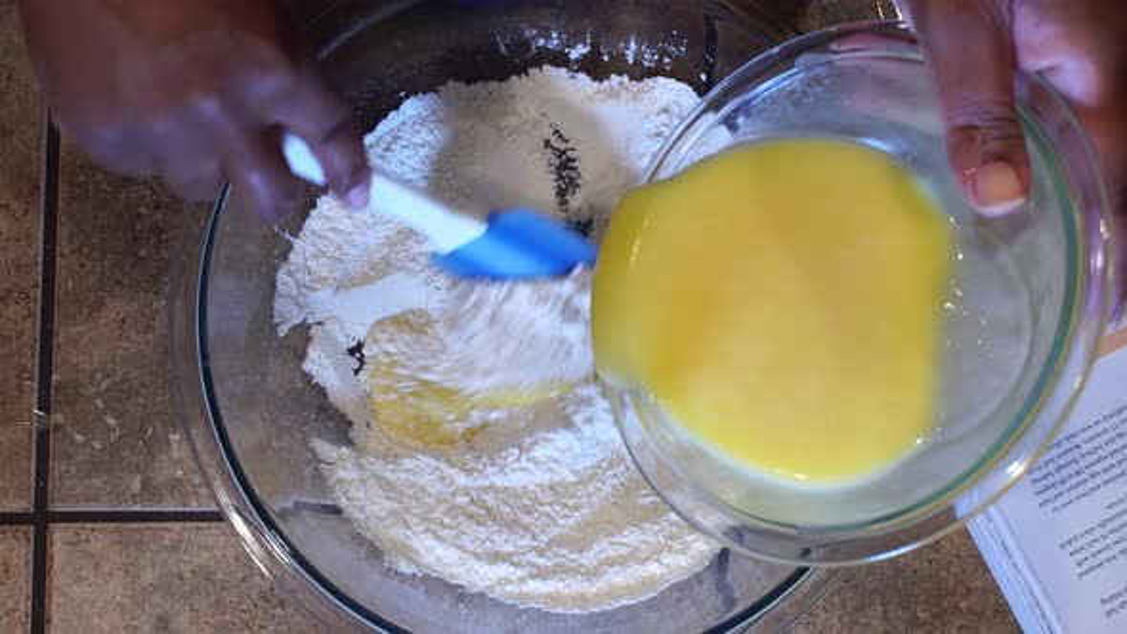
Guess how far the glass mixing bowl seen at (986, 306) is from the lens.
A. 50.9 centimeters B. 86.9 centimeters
A
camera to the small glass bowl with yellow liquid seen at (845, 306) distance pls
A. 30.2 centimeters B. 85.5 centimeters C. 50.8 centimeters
C
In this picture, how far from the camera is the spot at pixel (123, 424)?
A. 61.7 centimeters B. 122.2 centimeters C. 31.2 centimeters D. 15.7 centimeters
A
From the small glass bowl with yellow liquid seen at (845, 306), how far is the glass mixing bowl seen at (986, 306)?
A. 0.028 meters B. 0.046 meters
B
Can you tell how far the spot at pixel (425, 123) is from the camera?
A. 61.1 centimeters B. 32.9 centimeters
A
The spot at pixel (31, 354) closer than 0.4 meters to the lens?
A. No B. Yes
A
